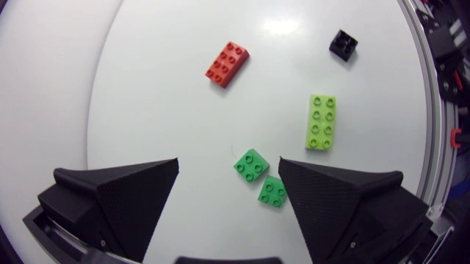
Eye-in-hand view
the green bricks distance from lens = 8 inches.
